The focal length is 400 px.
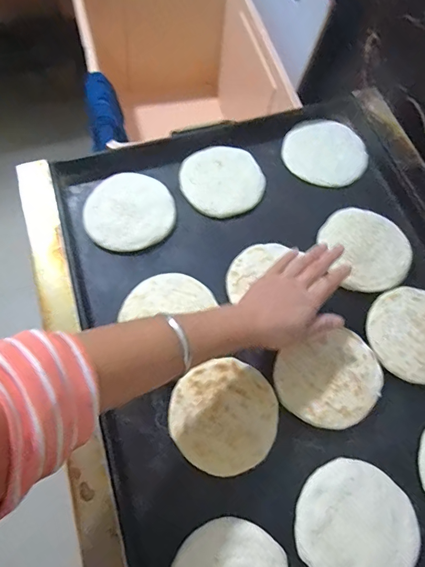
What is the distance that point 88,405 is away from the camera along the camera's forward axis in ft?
0.934

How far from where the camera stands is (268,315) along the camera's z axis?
17.03 inches

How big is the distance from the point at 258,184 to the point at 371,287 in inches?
8.91

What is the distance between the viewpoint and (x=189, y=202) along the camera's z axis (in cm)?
59.7

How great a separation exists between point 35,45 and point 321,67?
112.4cm

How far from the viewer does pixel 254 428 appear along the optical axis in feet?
1.539

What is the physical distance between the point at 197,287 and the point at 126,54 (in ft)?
3.121

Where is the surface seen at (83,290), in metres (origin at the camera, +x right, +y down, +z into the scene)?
(-0.172, 0.009, 0.537)

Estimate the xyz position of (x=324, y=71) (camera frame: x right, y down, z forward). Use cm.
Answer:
(21.8, -41.2, 78.7)

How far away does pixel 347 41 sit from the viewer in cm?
73.0

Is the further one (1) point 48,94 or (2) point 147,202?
(1) point 48,94

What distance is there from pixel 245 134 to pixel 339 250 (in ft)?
0.844

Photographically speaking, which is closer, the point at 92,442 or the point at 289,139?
the point at 92,442

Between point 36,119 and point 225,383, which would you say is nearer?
point 225,383

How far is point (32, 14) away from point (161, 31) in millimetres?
509

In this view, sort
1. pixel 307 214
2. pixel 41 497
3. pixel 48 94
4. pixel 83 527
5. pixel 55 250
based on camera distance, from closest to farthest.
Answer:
pixel 83 527, pixel 55 250, pixel 307 214, pixel 41 497, pixel 48 94

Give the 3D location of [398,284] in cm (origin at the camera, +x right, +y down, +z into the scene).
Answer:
(25.3, 0.1, 55.0)

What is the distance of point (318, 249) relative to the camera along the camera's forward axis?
0.515m

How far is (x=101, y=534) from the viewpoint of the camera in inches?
16.27

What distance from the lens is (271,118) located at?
65.2 cm

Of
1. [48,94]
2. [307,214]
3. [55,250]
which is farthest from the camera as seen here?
[48,94]

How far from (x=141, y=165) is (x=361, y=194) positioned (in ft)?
1.121

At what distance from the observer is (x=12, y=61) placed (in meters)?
1.435
